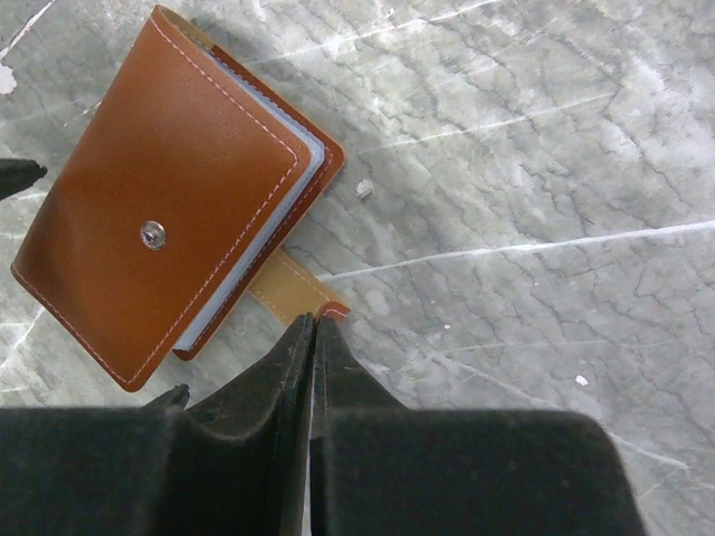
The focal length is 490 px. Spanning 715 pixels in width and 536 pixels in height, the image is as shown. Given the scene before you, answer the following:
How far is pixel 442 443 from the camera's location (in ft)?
0.105

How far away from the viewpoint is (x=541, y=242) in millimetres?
158

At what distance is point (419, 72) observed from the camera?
0.150 metres

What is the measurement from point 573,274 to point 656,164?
0.130 feet

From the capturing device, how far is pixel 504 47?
14.4 centimetres

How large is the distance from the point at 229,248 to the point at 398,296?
6.2 centimetres

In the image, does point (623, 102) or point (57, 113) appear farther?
point (57, 113)

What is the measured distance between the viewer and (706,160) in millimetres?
144

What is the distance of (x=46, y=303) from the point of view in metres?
0.162

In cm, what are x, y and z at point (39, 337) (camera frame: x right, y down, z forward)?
(-14.0, 3.1, 20.6)

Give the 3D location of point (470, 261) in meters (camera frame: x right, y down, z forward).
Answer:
(0.037, -0.002, 0.164)

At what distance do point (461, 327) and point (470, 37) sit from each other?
9.3 cm

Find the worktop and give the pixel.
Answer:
(578,168)

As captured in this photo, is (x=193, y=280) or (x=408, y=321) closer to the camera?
(x=193, y=280)

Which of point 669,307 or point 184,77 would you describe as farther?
point 669,307

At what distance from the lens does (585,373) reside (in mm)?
167

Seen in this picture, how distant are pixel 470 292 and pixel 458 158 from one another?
45 mm

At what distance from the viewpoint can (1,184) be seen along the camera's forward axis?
0.137 metres
